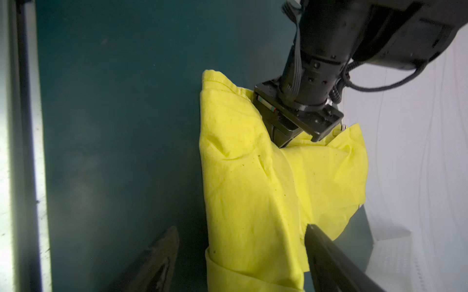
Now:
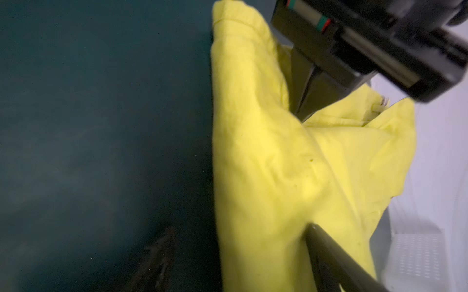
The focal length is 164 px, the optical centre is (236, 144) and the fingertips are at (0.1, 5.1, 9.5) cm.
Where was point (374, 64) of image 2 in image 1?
[296, 126]
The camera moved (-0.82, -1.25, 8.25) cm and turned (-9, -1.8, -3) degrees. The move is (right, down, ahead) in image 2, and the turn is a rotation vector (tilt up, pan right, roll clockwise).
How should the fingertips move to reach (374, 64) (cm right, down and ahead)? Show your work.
In image 1: (296, 126)
Lens distortion: small
Corrected for the turn = (296, 126) rotated by (9, 1.8, 3) degrees = (305, 102)
Shift in x = 305 - 374 = -69 px
Pixels from centre = 305 - 236 = 69 px
Depth = (focal length * move right - pixels from centre * move ahead) / shift = (164 * (-0.82) - 69 * 8.25) / (-69) = (-134.48 - 569.25) / (-69) = -703.73 / (-69) = 10.2 cm
Right of the camera: about 8.6 cm
Down from the camera: about -4.6 cm
Offset = (right, down, depth) - fingertips = (8.6, -4.6, 10.2) - (0.1, 5.1, 9.5) = (8.5, -9.7, 0.7) cm
Between the fingers? no
